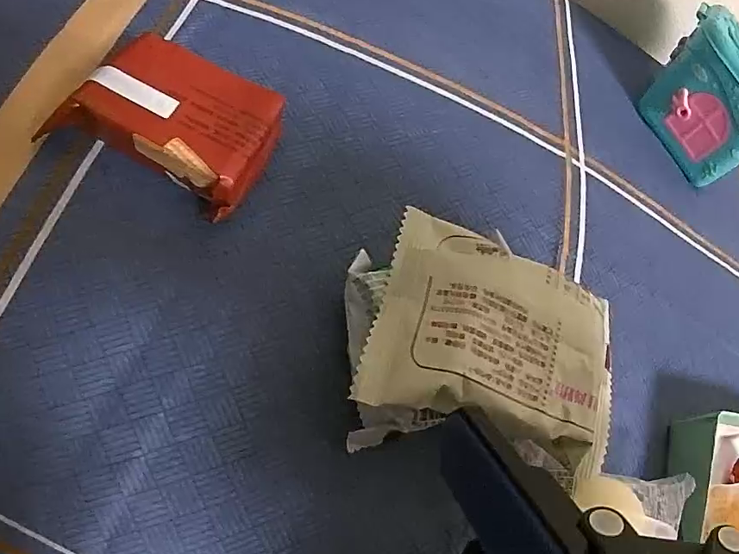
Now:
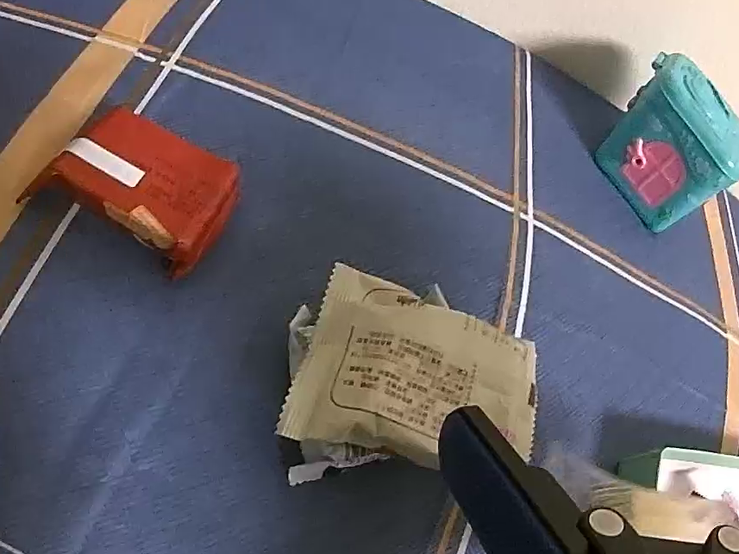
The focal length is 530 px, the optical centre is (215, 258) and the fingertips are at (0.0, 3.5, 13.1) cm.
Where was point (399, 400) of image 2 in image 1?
[486, 361]
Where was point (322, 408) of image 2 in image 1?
[400, 369]
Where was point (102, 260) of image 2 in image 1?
[128, 203]
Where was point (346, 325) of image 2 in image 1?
[422, 275]
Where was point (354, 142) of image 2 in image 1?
[399, 76]
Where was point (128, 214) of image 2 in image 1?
[162, 147]
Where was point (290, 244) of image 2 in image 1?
[338, 183]
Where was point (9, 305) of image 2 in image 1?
[24, 257]
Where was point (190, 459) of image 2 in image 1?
[234, 427]
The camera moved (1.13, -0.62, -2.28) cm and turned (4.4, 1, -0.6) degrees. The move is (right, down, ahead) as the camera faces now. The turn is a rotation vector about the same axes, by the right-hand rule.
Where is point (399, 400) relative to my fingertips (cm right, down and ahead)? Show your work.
In image 1: (486, 361)
Lens distortion: too large to triangulate
Estimated depth ~ 15.1 cm
Right of the camera ~ 5.6 cm
Down from the camera ~ 4.3 cm
Offset = (right, down, depth) - fingertips = (5.6, 4.3, 15.1) - (0.0, 3.5, 13.1) = (5.6, 0.8, 2.0) cm
Between the fingers? no
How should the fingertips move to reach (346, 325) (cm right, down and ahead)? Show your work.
In image 1: (422, 275)
Lens distortion: too large to triangulate
Estimated depth ~ 17.3 cm
Right of the camera = (x - centre x) * depth / focal length = (346 - 215) * 17.3 / 530 = 4.3 cm
Down from the camera = (y - centre y) * depth / focal length = (325 - 258) * 17.3 / 530 = 2.2 cm
Offset = (right, down, depth) - fingertips = (4.3, 2.2, 17.3) - (0.0, 3.5, 13.1) = (4.3, -1.3, 4.2) cm
Between the fingers? no
